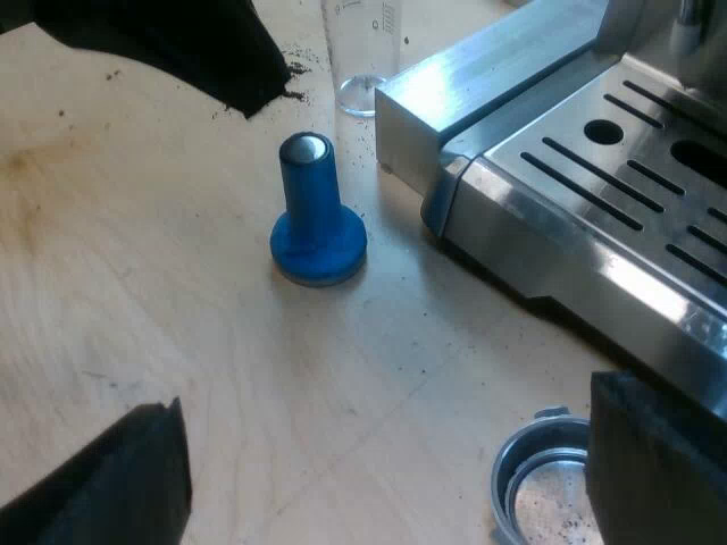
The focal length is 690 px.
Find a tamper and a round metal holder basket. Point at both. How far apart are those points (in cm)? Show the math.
Tamper: pixel (316, 221), depth ≈ 33.9 cm
Round metal holder basket: pixel (542, 483), depth ≈ 29.0 cm
Offset in the image plane ≈ 15.0 cm
Depth offset = 33.9 − 29.0 = 4.9 cm
Straight-line distance = √(offset in the image plane² + depth offset²) = √(15.0² + 4.9²) = 15.8 cm
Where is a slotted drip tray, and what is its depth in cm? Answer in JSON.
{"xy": [636, 169], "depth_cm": 32.6}
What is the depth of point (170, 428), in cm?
10.3
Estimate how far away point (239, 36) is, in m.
0.214
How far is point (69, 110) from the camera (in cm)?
45.0
